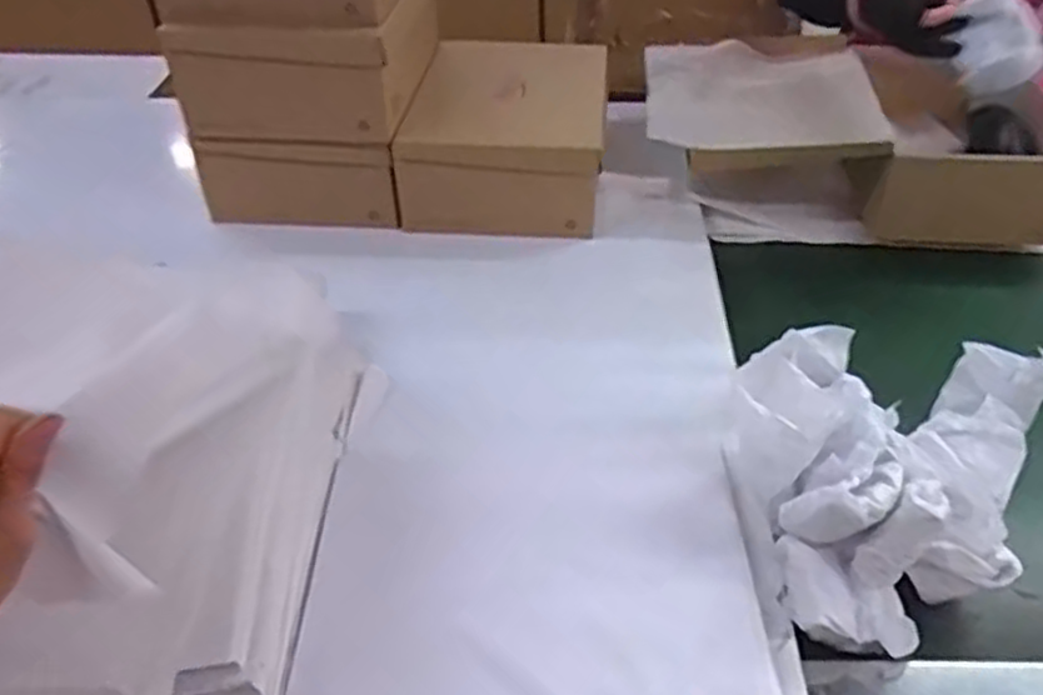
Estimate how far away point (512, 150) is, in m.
1.104
